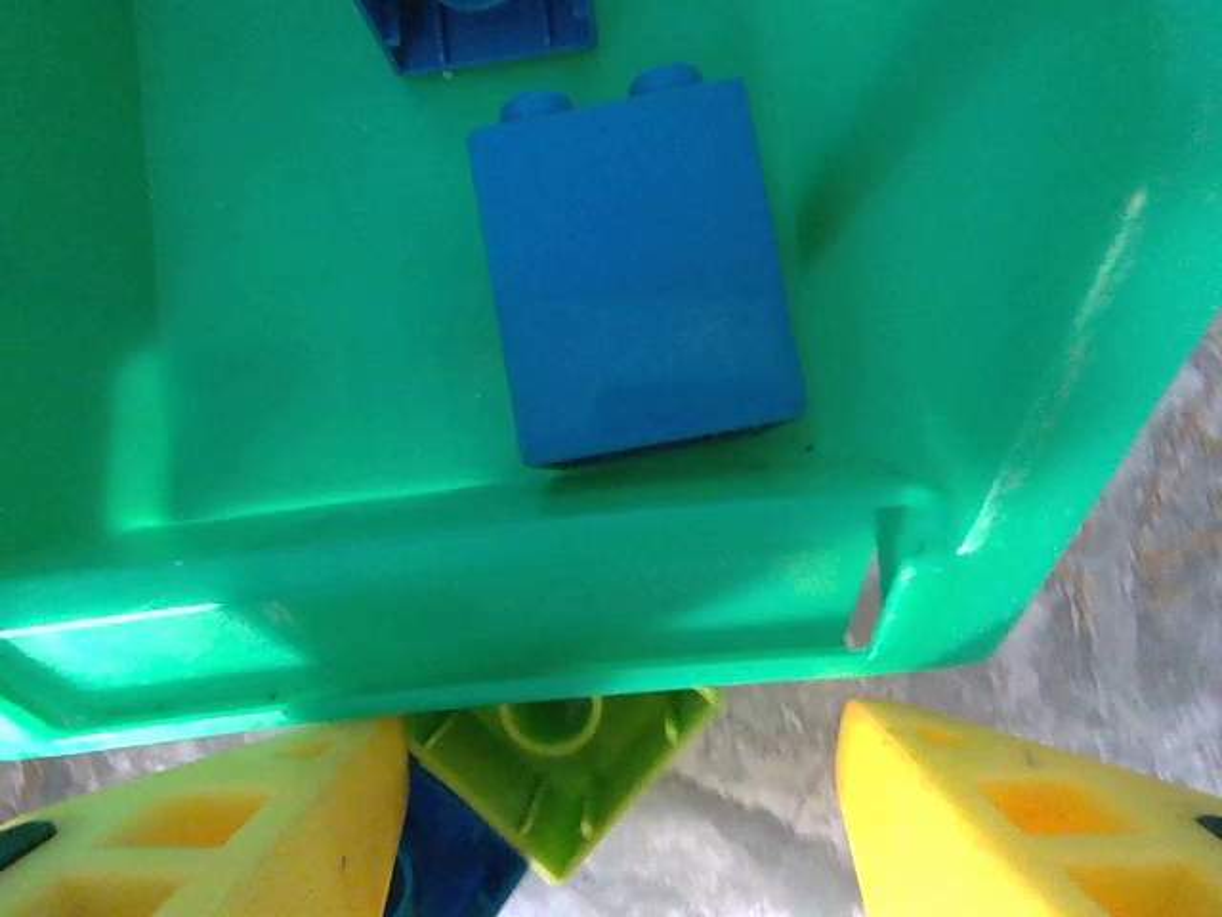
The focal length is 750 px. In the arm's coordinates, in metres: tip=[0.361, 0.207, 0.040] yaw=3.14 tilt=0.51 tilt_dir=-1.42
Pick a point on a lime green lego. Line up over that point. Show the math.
Lime green lego: pixel (548, 772)
Where the gripper would land: (622, 739)
Error right in the picture ≈ -0.010 m
Error up in the picture ≈ -0.005 m
Picture right, in the arm's axes = (cos(yaw), sin(yaw)) = (cos(3.14), sin(3.14)) = (-1.000, 0.002)
Picture up, in the arm's axes = (-sin(yaw), cos(yaw)) = (-0.002, -1.000)
Move = error right × picture right + error up × picture up = -0.010 × (-1.000, 0.002) + (-0.005) × (-0.002, -1.000) = (0.010, 0.005) m
New position = tip + move = (0.361, 0.207) + (0.010, 0.005) = (0.371, 0.212) m
Length of the move = √(0.010² + 0.005²) = 0.011 m
Lined up before moving (within 0.02 m)? 0.011 < 0.02, so yes
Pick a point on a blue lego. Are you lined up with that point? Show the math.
Blue lego: pixel (631, 239)
Where the gripper would land: (622, 739)
Error right in the picture ≈ 0.004 m
Error up in the picture ≈ 0.059 m
Picture right, in the arm's axes = (cos(yaw), sin(yaw)) = (cos(3.14), sin(3.14)) = (-1.000, 0.002)
Picture up, in the arm's axes = (-sin(yaw), cos(yaw)) = (-0.002, -1.000)
Move = error right × picture right + error up × picture up = 0.004 × (-1.000, 0.002) + 0.059 × (-0.002, -1.000) = (-0.004, -0.059) m
New position = tip + move = (0.361, 0.207) + (-0.004, -0.059) = (0.357, 0.148) m
Length of the move = √((-0.004)² + (-0.059)²) = 0.059 m
Lined up (within 0.02 m)? 0.059 ≥ 0.02, so no
